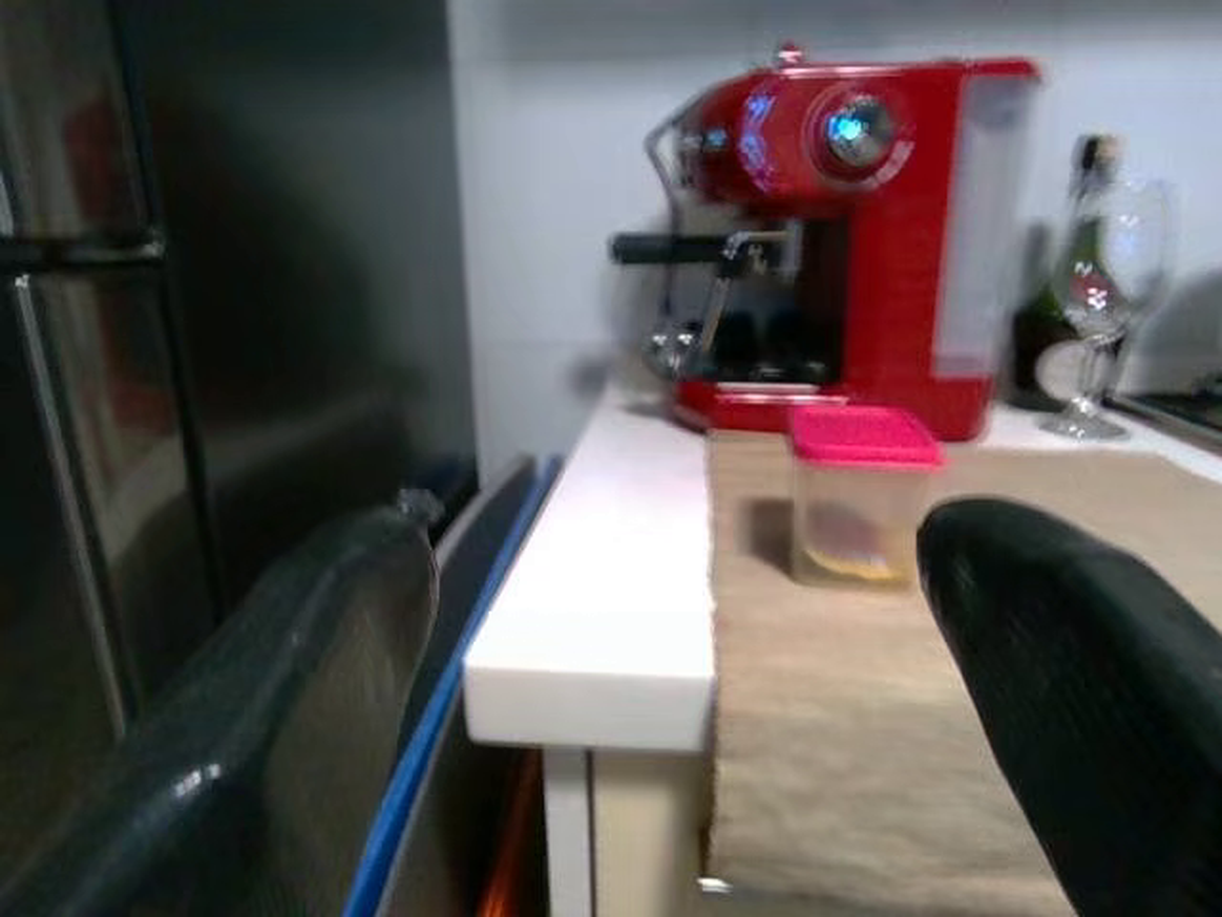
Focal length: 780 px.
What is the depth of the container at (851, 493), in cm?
32.5
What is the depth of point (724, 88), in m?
0.564
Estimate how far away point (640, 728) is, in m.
0.294
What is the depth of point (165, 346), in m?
0.320
